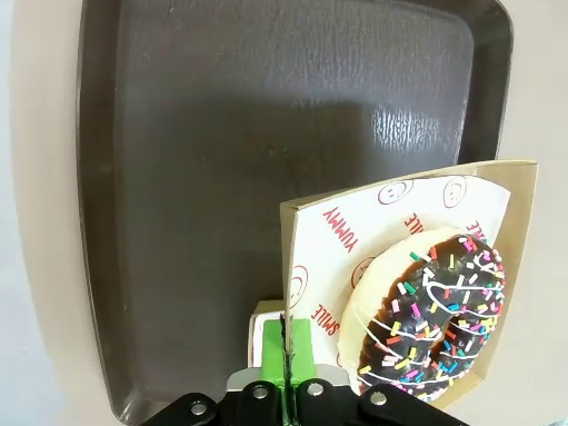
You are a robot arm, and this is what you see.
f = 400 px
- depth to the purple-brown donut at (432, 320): 0.148 meters
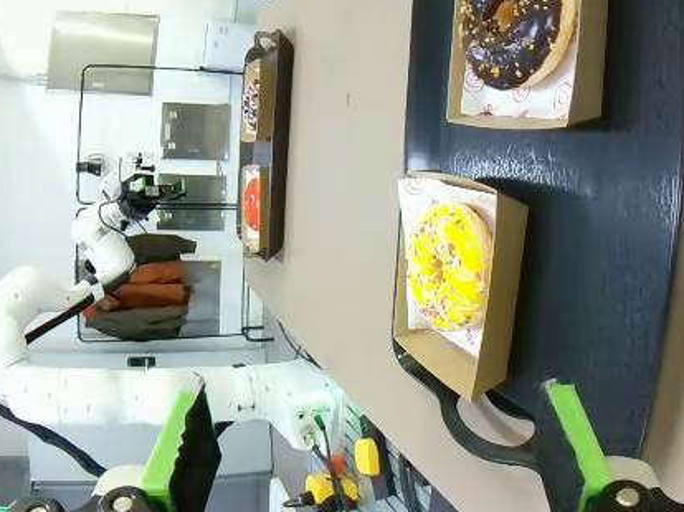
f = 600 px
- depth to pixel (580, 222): 0.341 meters
